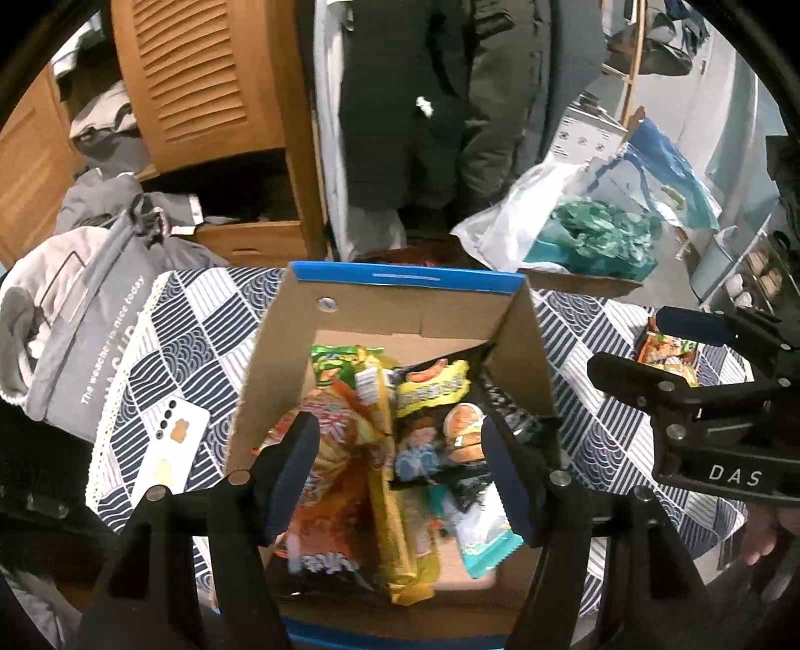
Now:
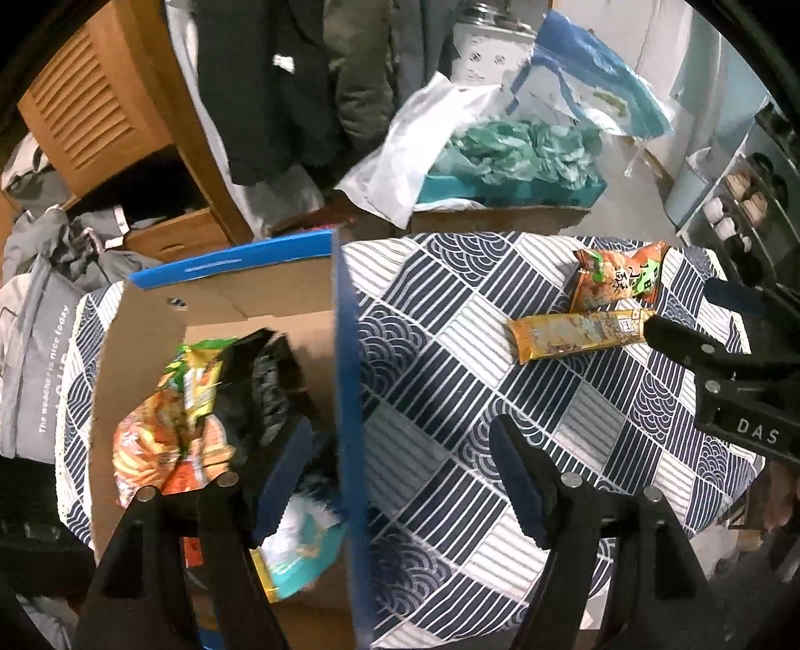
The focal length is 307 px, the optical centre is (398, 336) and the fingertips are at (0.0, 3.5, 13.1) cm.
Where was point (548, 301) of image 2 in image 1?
[623, 353]
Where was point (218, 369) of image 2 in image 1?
[463, 368]
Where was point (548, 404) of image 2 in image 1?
[624, 430]
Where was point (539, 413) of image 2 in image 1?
[619, 436]
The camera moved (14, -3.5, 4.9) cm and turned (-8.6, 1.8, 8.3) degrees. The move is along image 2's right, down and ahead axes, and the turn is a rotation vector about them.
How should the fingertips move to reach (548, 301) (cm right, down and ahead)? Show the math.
Match in image 1: (623, 353)
Lens distortion: too large to triangulate
Estimated depth ≈ 30.2 cm
Right of the camera ≈ 16.2 cm
Down from the camera ≈ -3.8 cm
Offset = (right, down, depth) - fingertips = (16.2, -3.8, 30.2) - (0.0, 3.5, 13.1) = (16.2, -7.3, 17.1) cm
Would closing now pinch that exact spot? no
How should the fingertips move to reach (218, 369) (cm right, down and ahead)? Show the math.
Match in image 1: (463, 368)
Lens distortion: too large to triangulate
Estimated depth ≈ 15.3 cm
Right of the camera ≈ -10.2 cm
Down from the camera ≈ 1.9 cm
Offset = (right, down, depth) - fingertips = (-10.2, 1.9, 15.3) - (0.0, 3.5, 13.1) = (-10.2, -1.6, 2.2) cm
Would closing now pinch that exact spot? no
